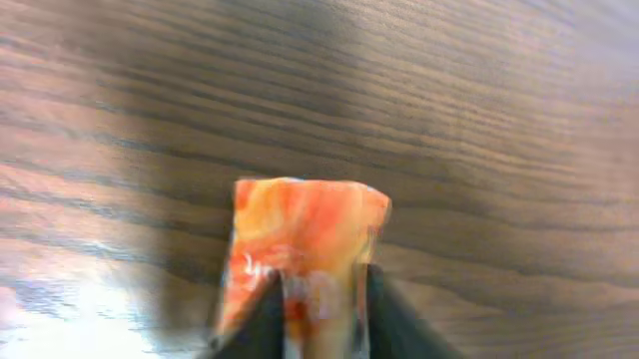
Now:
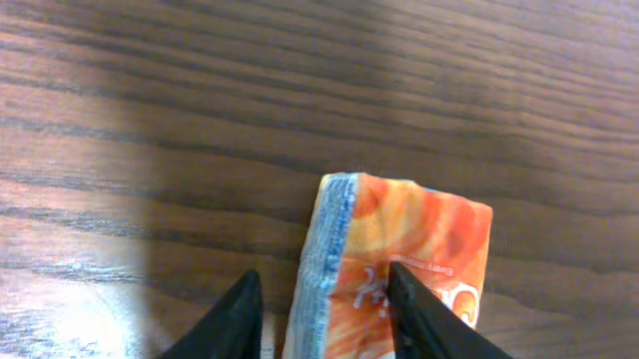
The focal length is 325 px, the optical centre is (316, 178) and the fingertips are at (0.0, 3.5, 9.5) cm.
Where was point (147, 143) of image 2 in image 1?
[161, 151]
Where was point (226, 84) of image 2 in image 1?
[225, 108]
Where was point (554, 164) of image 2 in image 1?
[487, 184]
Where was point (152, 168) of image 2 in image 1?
[164, 171]
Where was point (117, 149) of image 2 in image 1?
[138, 155]
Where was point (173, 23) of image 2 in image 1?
[187, 60]
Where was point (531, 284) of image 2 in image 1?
[469, 282]
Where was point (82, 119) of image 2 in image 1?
[113, 131]
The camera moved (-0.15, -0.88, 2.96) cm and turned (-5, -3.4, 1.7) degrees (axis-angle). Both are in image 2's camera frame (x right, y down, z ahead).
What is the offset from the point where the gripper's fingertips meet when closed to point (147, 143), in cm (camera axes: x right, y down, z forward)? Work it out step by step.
Same point in image 1: (161, 151)
Lens distortion: small
Without the rotation = (161, 151) rotated by (5, 3.4, -1.7) degrees = (181, 128)
Disparity in x = 181 − 147 = 34 px
Pixels from centre = 181 − 316 = -135 px
Depth = (focal length × move right − pixels from centre × move ahead) / disparity = (325 × (-0.15) − (-135) × 2.96) / 34 = (-48.75 − (-399.6)) / 34 = 350.85 / 34 = 10.3 cm
Right of the camera = (x − centre x) × depth / focal length = (147 − 316) × 10.3 / 325 = -5.4 cm
Down from the camera = (y − centre y) × depth / focal length = (143 − 178) × 10.3 / 325 = -1.1 cm
Offset = (right, down, depth) − fingertips = (-5.4, -1.1, 10.3) − (0.0, 3.5, 9.5) = (-5.4, -4.6, 0.8) cm
Between the fingers? no
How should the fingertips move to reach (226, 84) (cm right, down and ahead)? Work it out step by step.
Same point in image 1: (225, 108)
Lens distortion: small
Without the rotation = (225, 108) rotated by (5, 3.4, -1.7) degrees = (241, 81)
Disparity in x = 241 − 226 = 15 px
Pixels from centre = 241 − 316 = -75 px
Depth = (focal length × move right − pixels from centre × move ahead) / disparity = (325 × (-0.15) − (-75) × 2.96) / 15 = (-48.75 − (-222)) / 15 = 173.25 / 15 = 11.6 cm
Right of the camera = (x − centre x) × depth / focal length = (226 − 316) × 11.6 / 325 = -3.2 cm
Down from the camera = (y − centre y) × depth / focal length = (84 − 178) × 11.6 / 325 = -3.4 cm
Offset = (right, down, depth) − fingertips = (-3.2, -3.4, 11.6) − (0.0, 3.5, 9.5) = (-3.2, -6.9, 2.1) cm
Between the fingers? no
